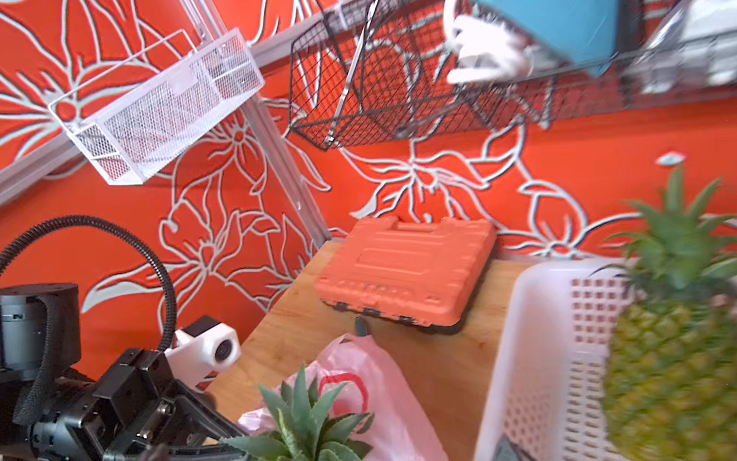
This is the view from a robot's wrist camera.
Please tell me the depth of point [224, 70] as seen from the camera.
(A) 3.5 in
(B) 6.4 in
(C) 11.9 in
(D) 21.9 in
D
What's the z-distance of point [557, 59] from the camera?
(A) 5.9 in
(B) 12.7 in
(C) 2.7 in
B
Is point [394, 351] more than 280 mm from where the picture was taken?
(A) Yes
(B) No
A
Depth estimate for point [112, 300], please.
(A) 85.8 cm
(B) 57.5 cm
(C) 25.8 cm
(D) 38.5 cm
B
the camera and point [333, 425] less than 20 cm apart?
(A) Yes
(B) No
B
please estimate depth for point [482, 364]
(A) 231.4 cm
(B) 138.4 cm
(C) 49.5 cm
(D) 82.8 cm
C
